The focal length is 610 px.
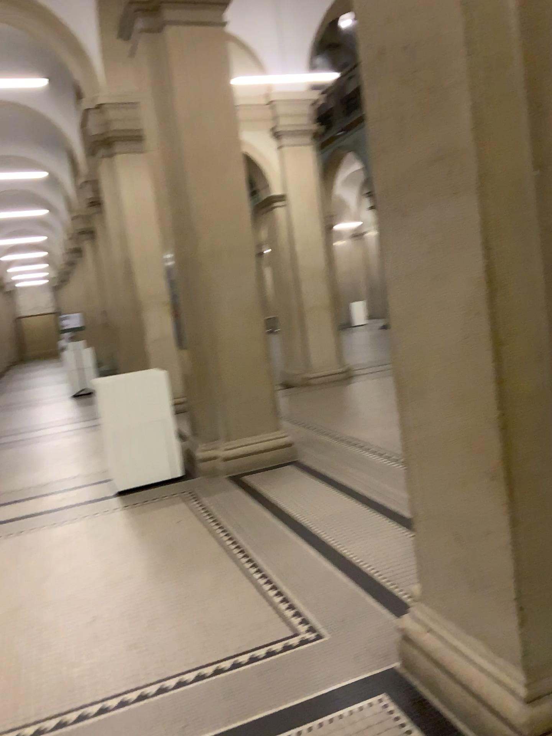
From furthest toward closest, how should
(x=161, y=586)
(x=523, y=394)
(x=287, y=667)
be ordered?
(x=161, y=586) > (x=287, y=667) > (x=523, y=394)

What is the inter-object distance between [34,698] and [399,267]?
7.46 feet

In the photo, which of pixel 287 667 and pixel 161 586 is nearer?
pixel 287 667

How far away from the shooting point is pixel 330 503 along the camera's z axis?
14.4 ft

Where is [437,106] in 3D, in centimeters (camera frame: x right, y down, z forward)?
(47, -76, 179)

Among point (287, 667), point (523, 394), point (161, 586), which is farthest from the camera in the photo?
point (161, 586)

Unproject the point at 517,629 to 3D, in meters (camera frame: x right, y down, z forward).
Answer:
(0.73, 0.80, 1.85)

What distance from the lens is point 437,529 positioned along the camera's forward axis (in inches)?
84.2

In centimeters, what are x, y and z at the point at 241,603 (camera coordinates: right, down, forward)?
(-18, 121, 310)

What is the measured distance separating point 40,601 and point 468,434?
2694 millimetres

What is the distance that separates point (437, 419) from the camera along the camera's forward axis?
2025 millimetres

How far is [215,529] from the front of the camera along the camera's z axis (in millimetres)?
4172

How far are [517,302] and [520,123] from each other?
50cm

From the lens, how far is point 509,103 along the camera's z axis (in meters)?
1.72

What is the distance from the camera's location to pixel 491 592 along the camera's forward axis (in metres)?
1.92

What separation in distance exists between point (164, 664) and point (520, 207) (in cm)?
231

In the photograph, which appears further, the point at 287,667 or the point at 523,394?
the point at 287,667

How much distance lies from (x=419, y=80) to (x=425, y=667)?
6.56ft

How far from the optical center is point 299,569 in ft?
11.1

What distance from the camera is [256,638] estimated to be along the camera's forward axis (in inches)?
109

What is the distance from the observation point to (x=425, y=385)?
207 centimetres

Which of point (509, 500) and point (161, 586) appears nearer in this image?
point (509, 500)

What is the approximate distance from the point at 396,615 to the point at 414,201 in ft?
6.20
